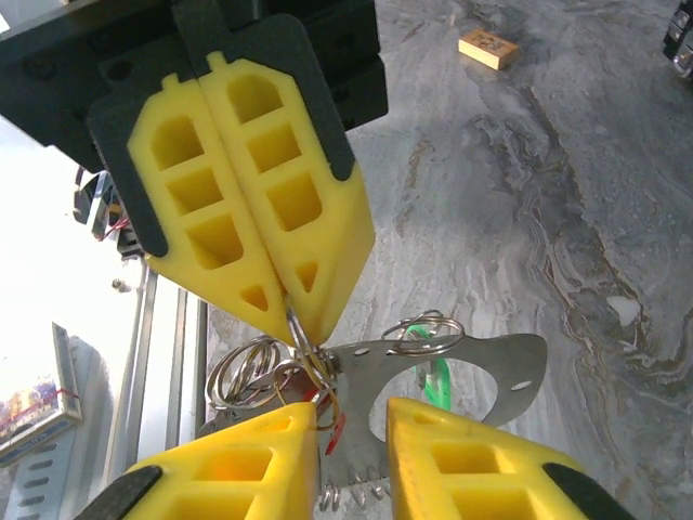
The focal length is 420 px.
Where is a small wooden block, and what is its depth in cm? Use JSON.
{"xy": [489, 49], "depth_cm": 44.5}
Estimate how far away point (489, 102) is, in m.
0.419
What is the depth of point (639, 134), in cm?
36.0
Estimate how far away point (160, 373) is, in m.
0.315
